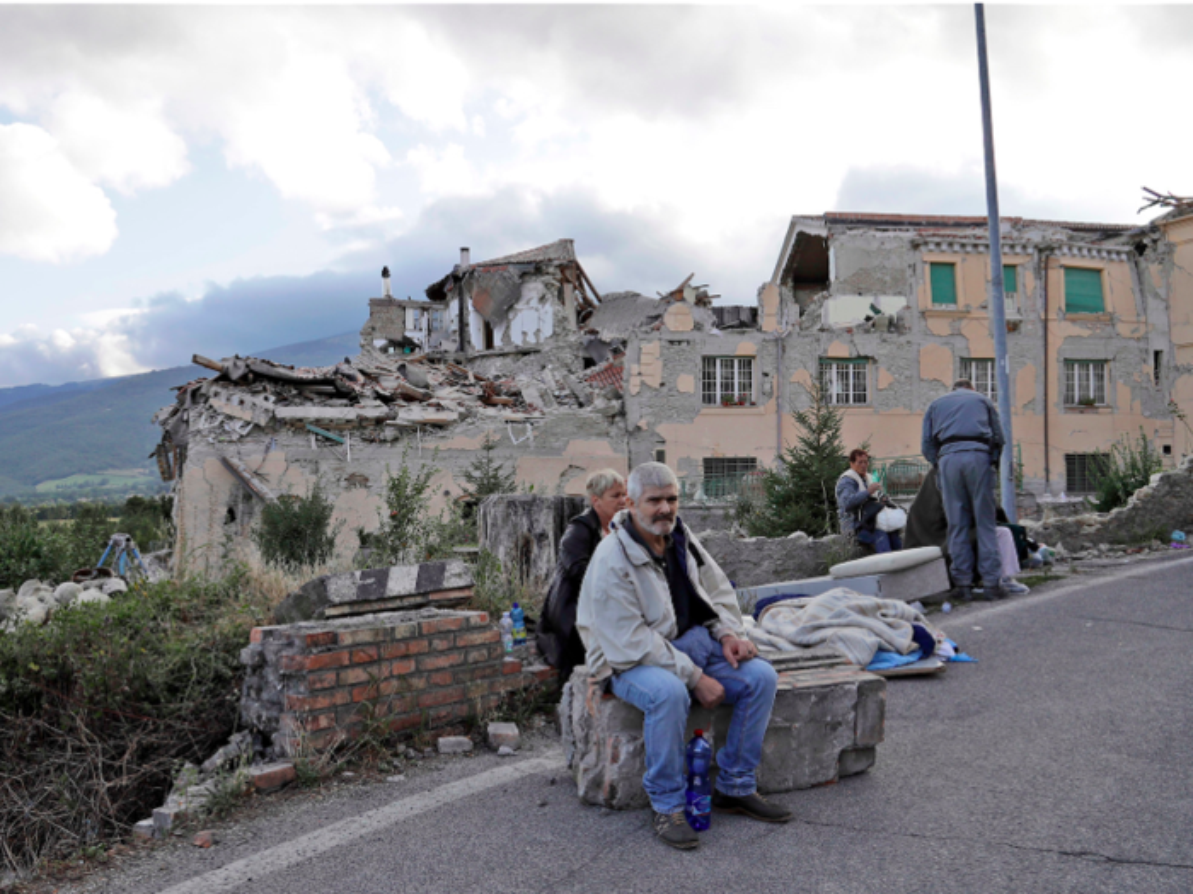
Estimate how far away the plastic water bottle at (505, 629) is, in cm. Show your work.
Edge pixels: (505, 611), (506, 653)
Physical size ≈ 30.9 cm
Size in the image = √((506 − 505)² + (653 − 611)²) = 42 px
Focal length ≈ 850 px
Distance = focal length × physical size / size in the image = 850 × 30.9 / 42 = 625.4 cm
